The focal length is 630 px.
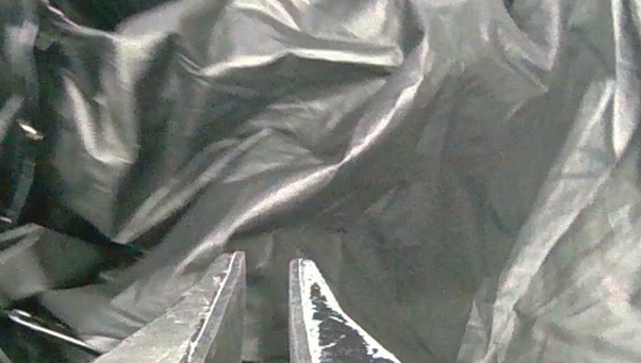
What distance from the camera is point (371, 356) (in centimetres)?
8.9

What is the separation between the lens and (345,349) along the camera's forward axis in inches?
3.60

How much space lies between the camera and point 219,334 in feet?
0.363

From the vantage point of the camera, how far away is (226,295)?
0.402ft
